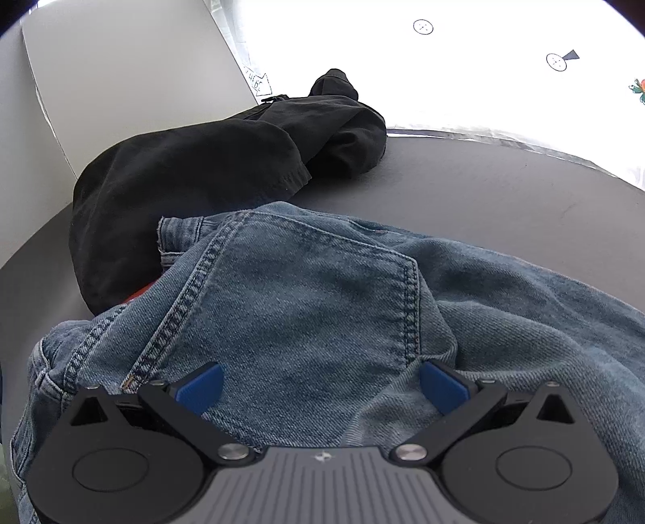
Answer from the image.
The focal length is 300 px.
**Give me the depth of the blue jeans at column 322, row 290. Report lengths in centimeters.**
Roughly 17.3 cm from the viewpoint.

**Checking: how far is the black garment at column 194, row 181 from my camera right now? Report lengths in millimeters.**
Somewhere near 248 mm.

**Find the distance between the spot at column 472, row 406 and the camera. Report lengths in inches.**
Maybe 3.0 in.

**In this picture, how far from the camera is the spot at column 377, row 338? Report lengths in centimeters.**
That's 16.3 cm.

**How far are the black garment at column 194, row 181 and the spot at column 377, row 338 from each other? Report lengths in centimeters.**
It comes to 21.4 cm.

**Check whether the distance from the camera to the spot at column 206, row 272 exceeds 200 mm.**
Nope.

